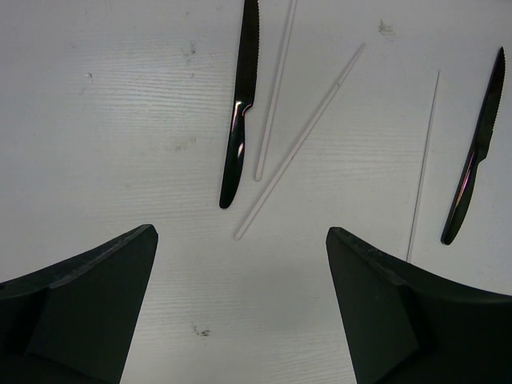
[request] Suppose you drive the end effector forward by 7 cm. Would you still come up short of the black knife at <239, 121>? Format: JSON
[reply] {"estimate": true}
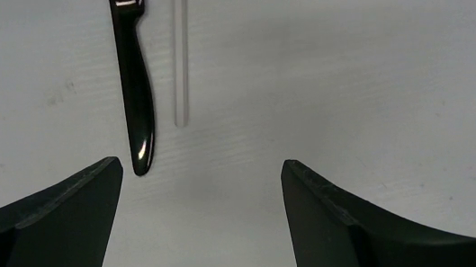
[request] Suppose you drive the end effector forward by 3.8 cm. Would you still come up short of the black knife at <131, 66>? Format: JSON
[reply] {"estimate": true}
